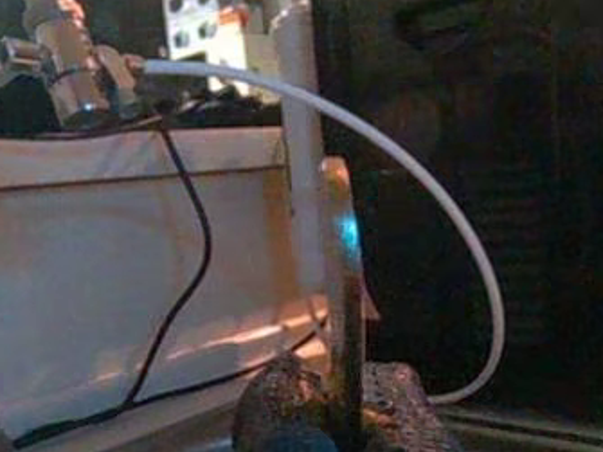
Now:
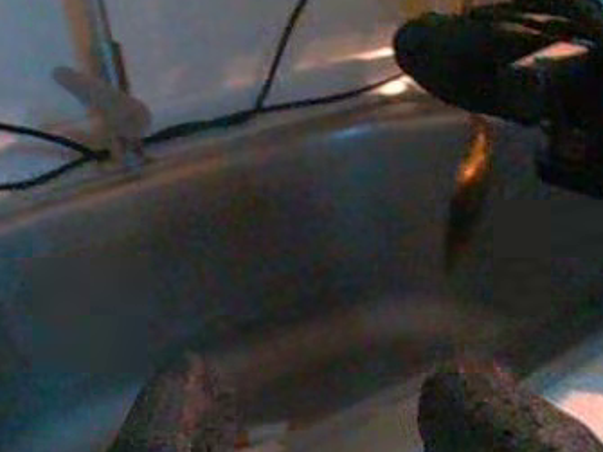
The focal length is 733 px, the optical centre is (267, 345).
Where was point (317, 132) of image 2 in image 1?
[194, 444]
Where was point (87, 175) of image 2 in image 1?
out of view
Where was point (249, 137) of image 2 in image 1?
[121, 450]
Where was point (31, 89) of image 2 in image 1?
out of view
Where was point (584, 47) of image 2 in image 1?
out of view
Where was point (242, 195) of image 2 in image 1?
out of view
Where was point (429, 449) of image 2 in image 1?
on the gripper
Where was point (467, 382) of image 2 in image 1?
on the gripper
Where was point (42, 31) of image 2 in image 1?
out of view
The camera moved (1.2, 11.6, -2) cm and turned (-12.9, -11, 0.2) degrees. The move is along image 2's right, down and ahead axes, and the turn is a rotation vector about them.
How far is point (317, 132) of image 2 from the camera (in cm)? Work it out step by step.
In image 1: (194, 444)
Lens distortion: small
Without the rotation = (194, 444) rotated by (12.9, 11, -0.2) degrees = (336, 278)
Parallax in y = 278 - 132 = 146 px
Pixels from centre = 278 - 345 = -67 px
Depth = (focal length * move down - pixels from centre * move ahead) / parallax = (733 * 11.6 - (-67) * (-2)) / 146 = (8502.8 - 134) / 146 = 8368.8 / 146 = 57.3 cm
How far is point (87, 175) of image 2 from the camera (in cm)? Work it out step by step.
In image 1: out of view, so can't triangulate
Depth by eye: about 53.7 cm
